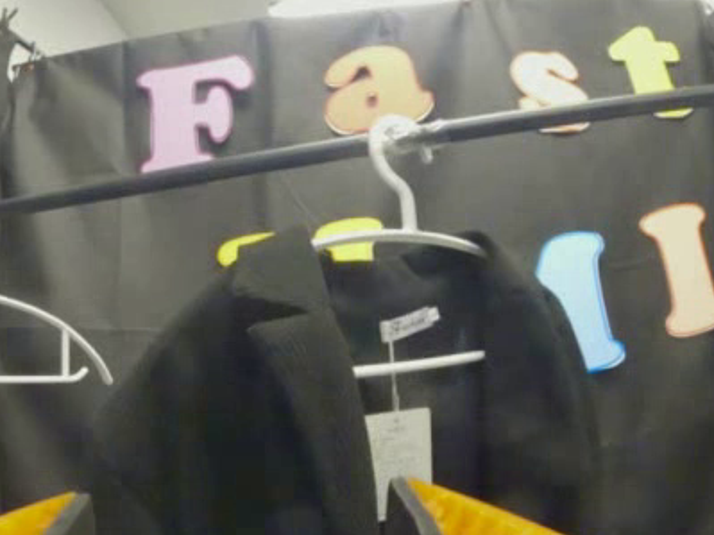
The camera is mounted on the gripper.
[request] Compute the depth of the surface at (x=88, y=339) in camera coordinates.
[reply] Roughly 45.7 inches.
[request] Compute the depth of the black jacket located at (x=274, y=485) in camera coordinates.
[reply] Roughly 11.4 inches.
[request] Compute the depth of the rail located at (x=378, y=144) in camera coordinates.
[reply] Roughly 17.3 inches.
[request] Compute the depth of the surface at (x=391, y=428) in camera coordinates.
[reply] Roughly 16.9 inches.
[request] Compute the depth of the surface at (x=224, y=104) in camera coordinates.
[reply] Roughly 52.3 inches.
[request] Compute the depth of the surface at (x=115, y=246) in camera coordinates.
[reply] Roughly 48.3 inches.
